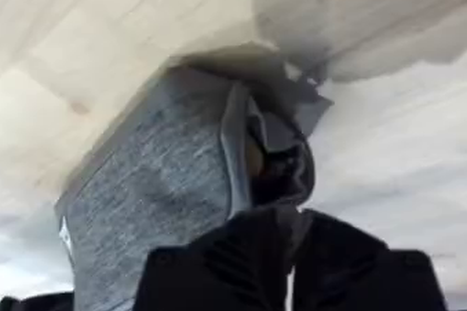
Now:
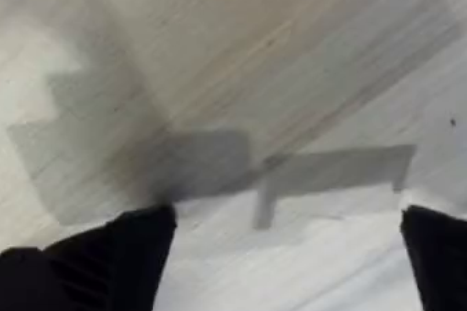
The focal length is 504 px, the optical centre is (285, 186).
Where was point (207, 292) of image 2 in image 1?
[402, 107]
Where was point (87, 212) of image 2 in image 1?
out of view
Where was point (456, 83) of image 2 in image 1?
out of view
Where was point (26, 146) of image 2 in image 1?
out of view
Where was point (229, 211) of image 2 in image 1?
[458, 19]
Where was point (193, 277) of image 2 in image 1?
[395, 87]
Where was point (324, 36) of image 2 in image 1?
out of view
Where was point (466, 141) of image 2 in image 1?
out of view
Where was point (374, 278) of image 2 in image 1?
out of view
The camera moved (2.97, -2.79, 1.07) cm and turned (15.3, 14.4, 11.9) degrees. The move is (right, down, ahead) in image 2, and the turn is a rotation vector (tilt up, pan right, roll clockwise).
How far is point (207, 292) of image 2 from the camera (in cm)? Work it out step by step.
Match in image 1: (402, 107)
Lens distortion: small
Corrected for the turn = (402, 107) rotated by (-15.3, -14.4, -11.9) degrees = (269, 234)
Shift in x = 269 - 207 = 62 px
Pixels from centre = 269 - 285 = -16 px
Depth = (focal length · move right - pixels from centre · move ahead) / shift = (504 · 2.97 - (-16) · 1.07) / 62 = (1496.88 - (-17.12)) / 62 = 1514 / 62 = 24.4 cm
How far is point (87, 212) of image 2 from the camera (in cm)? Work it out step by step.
Match in image 1: out of view, so can't triangulate
Depth ≈ 19.8 cm
